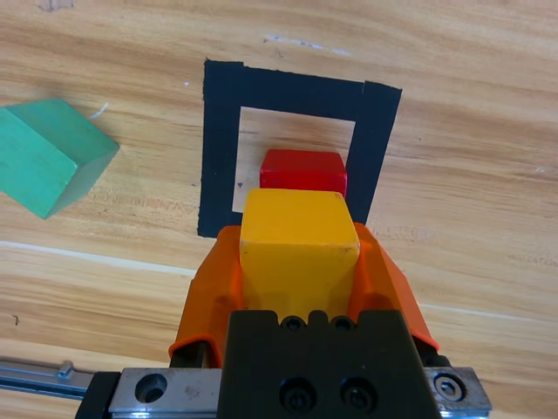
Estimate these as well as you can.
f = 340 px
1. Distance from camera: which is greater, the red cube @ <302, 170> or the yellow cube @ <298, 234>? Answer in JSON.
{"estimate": "red cube"}
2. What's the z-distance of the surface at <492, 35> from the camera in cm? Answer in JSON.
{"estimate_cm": 16.3}
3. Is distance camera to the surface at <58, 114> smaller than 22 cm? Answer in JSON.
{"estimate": true}
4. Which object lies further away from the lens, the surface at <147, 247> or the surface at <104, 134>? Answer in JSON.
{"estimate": "surface at <147, 247>"}
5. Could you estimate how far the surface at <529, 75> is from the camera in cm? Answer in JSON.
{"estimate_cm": 16.9}
